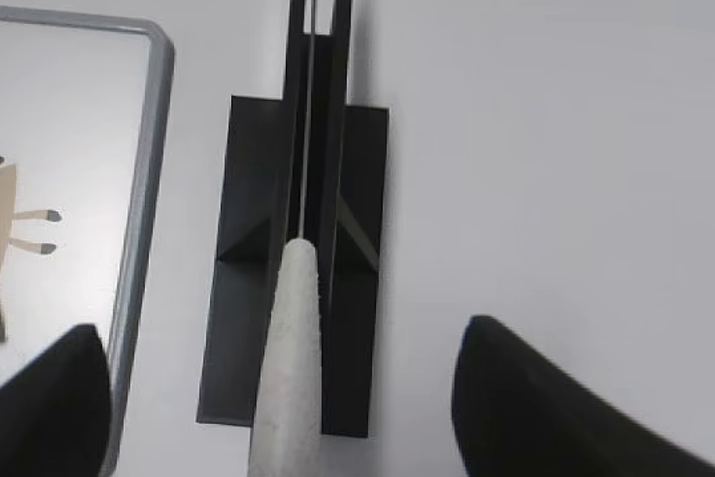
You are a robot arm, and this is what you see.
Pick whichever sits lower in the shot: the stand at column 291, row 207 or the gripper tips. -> The gripper tips
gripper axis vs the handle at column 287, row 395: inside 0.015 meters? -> No
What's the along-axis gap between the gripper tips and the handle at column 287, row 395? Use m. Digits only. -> 0.035
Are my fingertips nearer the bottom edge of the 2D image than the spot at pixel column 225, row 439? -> No
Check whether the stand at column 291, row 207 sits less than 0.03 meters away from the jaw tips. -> No
